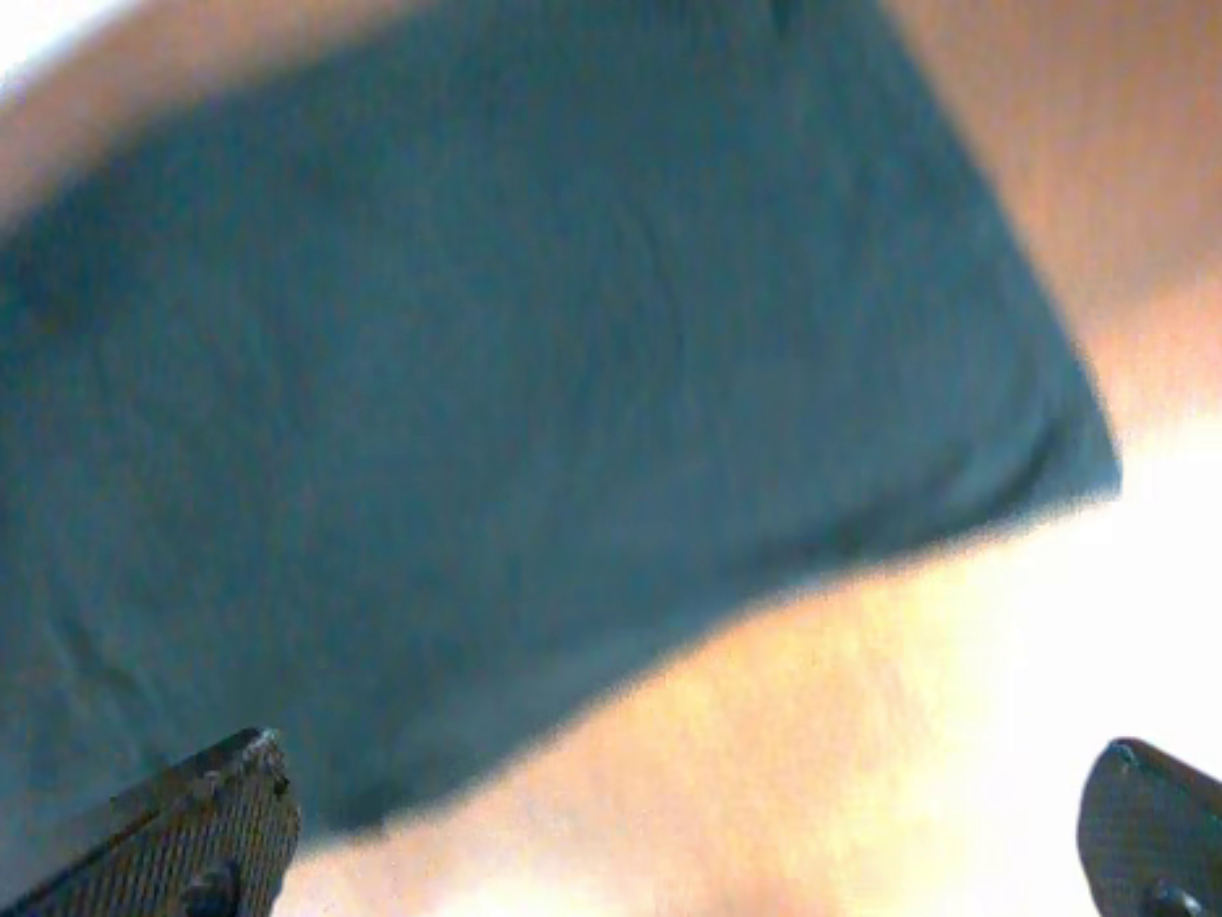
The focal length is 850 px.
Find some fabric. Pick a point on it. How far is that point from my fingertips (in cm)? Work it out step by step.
Where the fingertips would meet: at (685, 778), depth ≈ 9.5 cm
Fabric: at (528, 340), depth ≈ 45.0 cm
Forward = object depth - fingertip depth = 45.0 - 9.5 = 35.5 cm
Right of the fingertips ≈ -8.4 cm
Down from the fingertips ≈ -10.2 cm
Total distance = √(forward² + right² + down²) = √(35.5² + (-8.4)² + (-10.2)²) = 37.9 cm
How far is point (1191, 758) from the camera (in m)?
0.400
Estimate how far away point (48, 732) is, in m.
0.514
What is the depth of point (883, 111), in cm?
41.3
